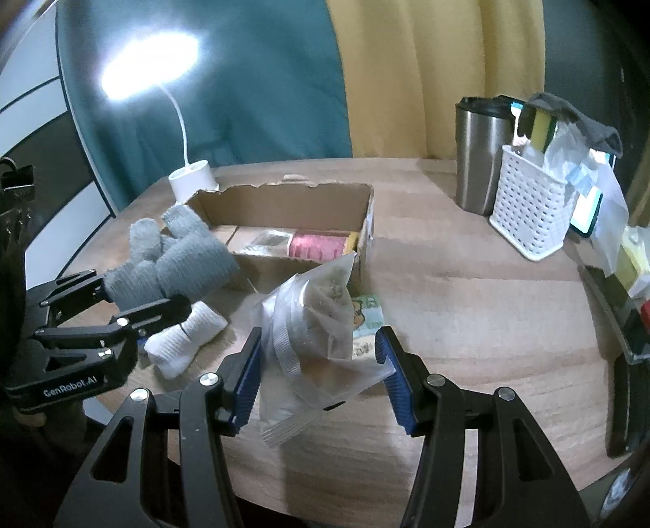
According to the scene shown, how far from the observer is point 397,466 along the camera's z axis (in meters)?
0.131

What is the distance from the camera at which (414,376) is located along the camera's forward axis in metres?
0.077

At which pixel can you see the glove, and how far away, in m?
(175, 260), 0.144 m

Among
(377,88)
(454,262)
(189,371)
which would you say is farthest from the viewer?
(377,88)

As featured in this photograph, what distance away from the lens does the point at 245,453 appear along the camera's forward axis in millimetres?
151

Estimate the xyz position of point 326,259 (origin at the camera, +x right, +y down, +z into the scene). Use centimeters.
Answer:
(0.3, -0.6, 21.6)

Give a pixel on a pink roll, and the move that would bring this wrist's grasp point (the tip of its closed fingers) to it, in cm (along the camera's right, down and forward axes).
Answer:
(321, 246), offset (-0.2, -5.4, 9.3)

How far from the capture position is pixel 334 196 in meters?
0.289

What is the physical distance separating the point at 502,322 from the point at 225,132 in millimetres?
656

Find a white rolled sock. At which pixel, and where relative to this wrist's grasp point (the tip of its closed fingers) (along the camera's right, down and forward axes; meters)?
[183, 341], offset (-0.135, 0.036, 0.077)

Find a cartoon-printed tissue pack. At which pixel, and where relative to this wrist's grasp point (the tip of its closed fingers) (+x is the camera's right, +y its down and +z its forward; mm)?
(368, 321), offset (36, 9, 71)

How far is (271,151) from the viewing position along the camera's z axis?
0.552m

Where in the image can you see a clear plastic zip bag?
(321, 325)

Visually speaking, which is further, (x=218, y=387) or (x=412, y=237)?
(x=412, y=237)

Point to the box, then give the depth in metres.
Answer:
[358,211], 0.295 metres

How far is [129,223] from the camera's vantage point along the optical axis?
1.561ft

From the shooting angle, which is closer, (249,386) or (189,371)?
(249,386)

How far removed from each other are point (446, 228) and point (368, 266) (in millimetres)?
129

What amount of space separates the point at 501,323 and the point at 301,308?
0.209 metres

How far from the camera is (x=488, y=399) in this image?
0.063 metres

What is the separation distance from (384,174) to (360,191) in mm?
205

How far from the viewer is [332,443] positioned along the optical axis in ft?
0.503

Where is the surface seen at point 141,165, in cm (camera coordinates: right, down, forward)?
(-57.9, -32.2, 59.7)
